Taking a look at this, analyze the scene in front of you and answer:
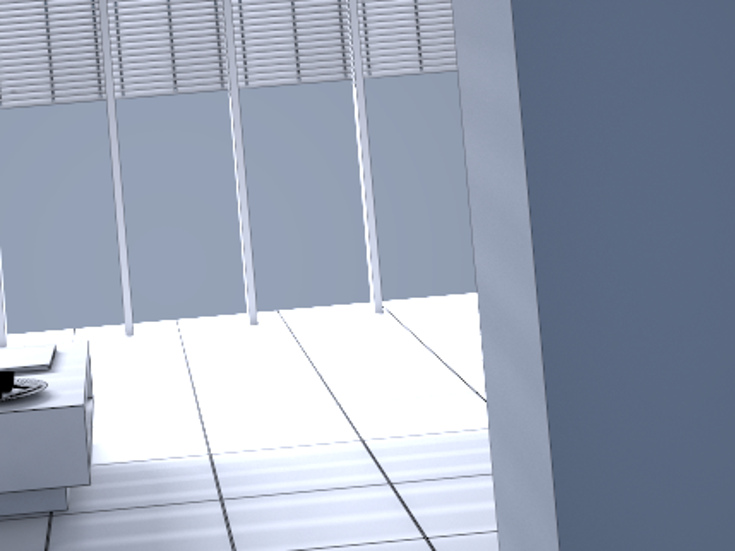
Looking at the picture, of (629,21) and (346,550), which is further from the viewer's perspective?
(346,550)

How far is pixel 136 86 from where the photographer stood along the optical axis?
28.2ft

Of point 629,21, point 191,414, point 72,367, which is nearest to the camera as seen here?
point 629,21

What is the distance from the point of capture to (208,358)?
7915mm

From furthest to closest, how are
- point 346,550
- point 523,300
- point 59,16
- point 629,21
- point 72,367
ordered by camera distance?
1. point 59,16
2. point 72,367
3. point 346,550
4. point 629,21
5. point 523,300

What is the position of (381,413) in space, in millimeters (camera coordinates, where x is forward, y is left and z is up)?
(6617, -47, -568)

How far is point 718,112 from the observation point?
100 inches

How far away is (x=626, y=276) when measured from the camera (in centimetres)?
256

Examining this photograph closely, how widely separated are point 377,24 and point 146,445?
3.41 metres

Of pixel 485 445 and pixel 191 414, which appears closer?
pixel 485 445

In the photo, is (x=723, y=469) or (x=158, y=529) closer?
(x=723, y=469)

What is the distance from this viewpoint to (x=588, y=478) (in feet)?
8.53

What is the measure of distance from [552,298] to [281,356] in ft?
17.6

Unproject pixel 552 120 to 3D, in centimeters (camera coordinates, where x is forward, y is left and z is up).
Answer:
(250, -30, 25)

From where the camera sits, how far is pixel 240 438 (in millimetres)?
6324

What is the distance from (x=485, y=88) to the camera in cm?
230

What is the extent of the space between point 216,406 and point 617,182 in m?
4.54

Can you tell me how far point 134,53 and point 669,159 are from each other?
6.35 metres

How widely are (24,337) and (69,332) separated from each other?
0.26 meters

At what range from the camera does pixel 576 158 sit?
2.52 m

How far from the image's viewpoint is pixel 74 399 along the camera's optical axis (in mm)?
5431

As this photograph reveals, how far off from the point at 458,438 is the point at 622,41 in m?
3.79

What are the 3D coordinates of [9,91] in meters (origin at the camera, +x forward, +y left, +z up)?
(8.46, 2.04, 1.03)
